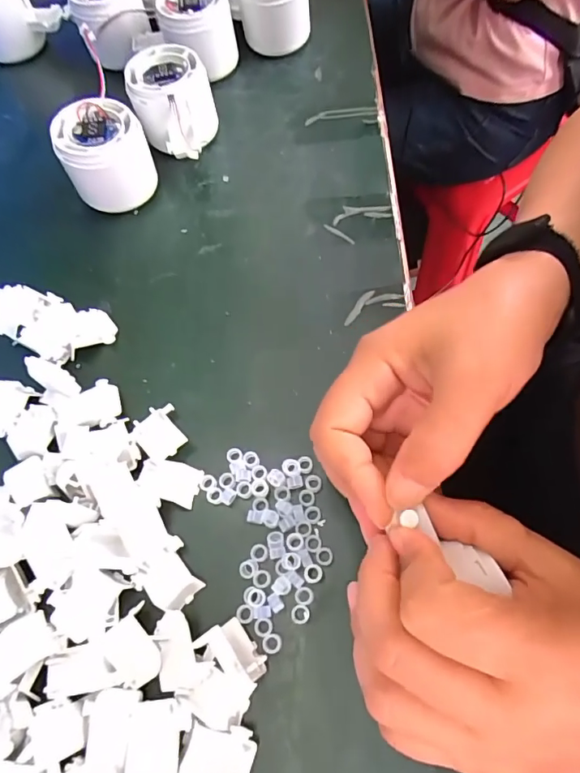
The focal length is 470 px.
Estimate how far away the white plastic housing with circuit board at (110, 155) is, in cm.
33.6
